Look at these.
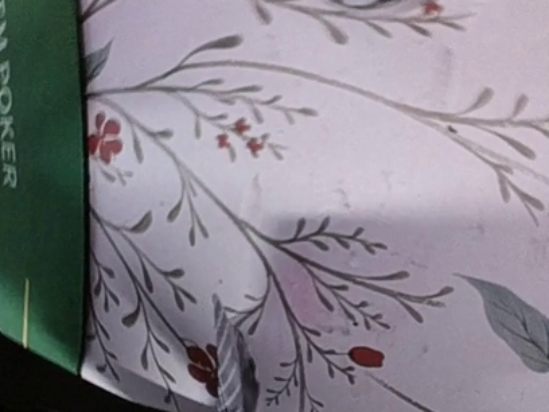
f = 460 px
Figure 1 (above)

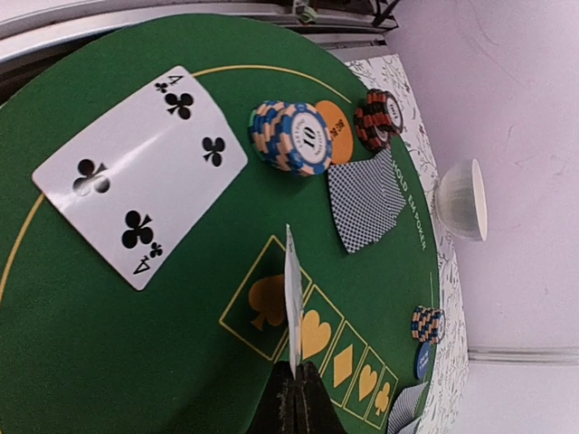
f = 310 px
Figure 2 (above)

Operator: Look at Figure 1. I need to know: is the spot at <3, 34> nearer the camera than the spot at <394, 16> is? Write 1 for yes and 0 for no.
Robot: 0
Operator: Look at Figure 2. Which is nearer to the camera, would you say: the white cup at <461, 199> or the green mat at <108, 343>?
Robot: The green mat, I think.
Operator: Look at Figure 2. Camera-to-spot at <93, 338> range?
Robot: It's about 0.091 m away.
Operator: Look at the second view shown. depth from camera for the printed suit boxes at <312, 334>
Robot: Roughly 0.179 m.
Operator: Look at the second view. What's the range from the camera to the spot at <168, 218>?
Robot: 0.118 m, roughly.
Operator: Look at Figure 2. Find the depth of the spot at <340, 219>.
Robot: 0.208 m from the camera.
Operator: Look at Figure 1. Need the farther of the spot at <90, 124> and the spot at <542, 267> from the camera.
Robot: The farther one is the spot at <90, 124>.
